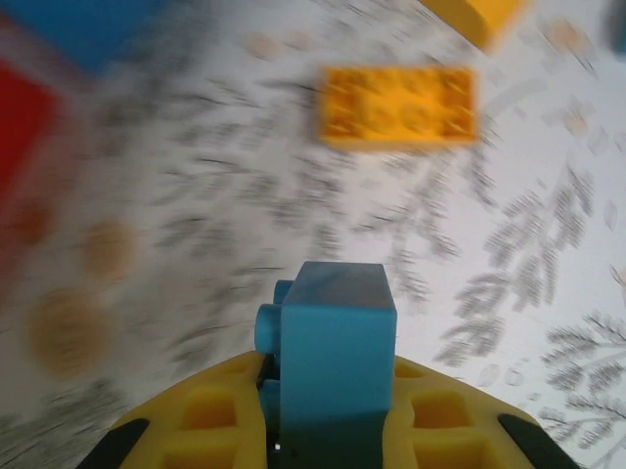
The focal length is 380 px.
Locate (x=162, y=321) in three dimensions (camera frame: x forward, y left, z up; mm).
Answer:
(174, 70, -40)

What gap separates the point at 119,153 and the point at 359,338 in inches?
6.46

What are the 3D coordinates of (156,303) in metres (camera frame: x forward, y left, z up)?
(0.174, 0.074, -0.031)

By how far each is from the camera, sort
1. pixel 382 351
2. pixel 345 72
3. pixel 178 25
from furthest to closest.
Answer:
1. pixel 178 25
2. pixel 345 72
3. pixel 382 351

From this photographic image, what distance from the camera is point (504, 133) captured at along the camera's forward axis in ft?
0.57

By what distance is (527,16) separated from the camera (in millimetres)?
175

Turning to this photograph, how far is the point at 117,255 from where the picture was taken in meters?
0.18

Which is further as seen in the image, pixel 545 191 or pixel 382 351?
pixel 545 191

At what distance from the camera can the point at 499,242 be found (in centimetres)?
17.1

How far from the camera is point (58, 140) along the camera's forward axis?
180 millimetres

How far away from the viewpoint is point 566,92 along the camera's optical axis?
17.3 cm

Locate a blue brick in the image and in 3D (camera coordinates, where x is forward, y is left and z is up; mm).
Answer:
(337, 337), at (60, -3, -16)

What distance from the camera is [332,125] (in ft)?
0.52

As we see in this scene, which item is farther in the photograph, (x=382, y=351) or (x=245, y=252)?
(x=245, y=252)

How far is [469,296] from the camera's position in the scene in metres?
0.17

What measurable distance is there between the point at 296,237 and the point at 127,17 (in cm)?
11.2

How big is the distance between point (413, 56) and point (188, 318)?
6.27 inches

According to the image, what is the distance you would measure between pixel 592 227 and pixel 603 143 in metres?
0.04
